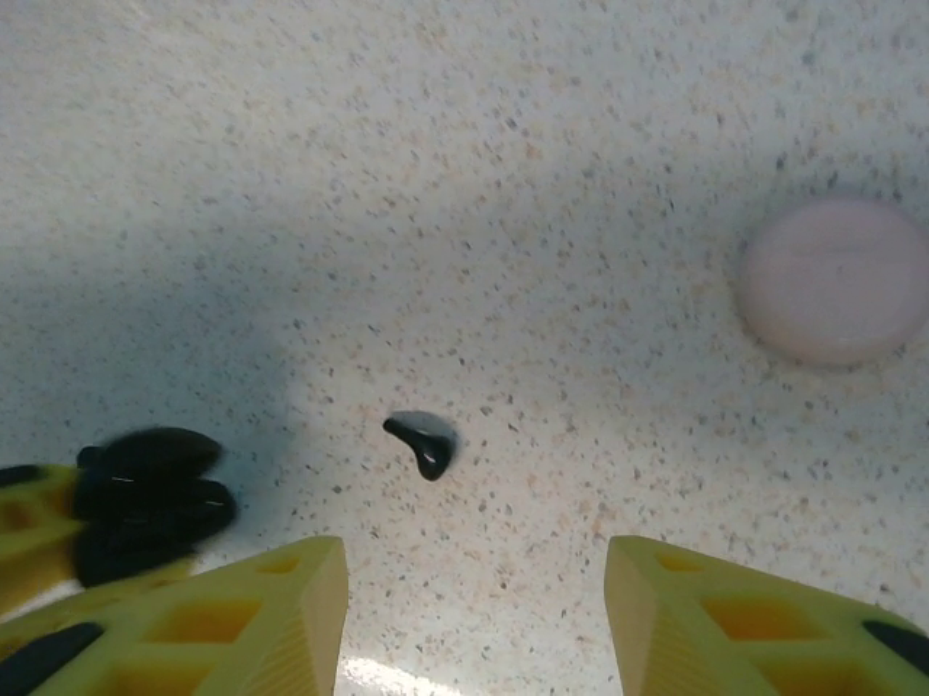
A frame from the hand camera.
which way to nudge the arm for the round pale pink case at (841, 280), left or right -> right
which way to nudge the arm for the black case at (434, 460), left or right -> left
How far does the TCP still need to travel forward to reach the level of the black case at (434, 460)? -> 101 mm
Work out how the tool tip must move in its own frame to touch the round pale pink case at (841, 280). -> 100 mm to the right, 22 mm up, 78 mm forward
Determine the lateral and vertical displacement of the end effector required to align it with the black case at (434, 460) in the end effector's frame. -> 14 mm to the left, 55 mm down
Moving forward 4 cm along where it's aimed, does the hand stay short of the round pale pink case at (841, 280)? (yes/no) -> yes
